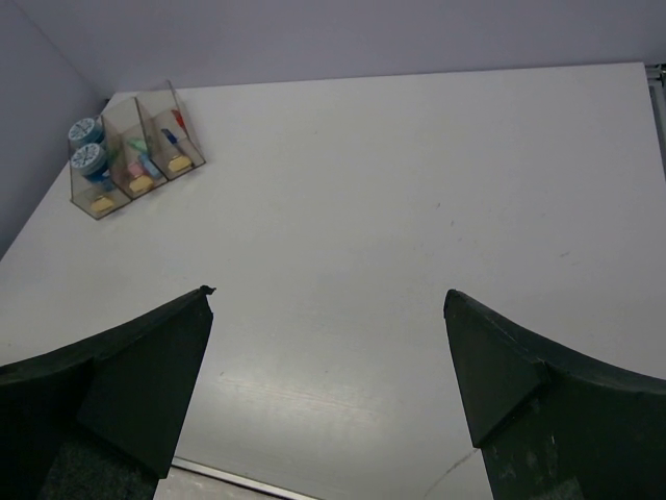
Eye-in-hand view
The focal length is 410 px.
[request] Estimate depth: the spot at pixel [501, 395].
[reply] 0.10 m
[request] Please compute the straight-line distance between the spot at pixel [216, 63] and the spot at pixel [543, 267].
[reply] 0.74 m
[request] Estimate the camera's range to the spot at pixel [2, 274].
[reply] 0.76 m
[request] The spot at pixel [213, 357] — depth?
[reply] 0.56 m
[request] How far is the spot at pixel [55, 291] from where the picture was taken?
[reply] 0.70 m
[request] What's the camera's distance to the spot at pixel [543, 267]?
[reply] 0.52 m
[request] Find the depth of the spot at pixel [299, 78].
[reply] 0.83 m
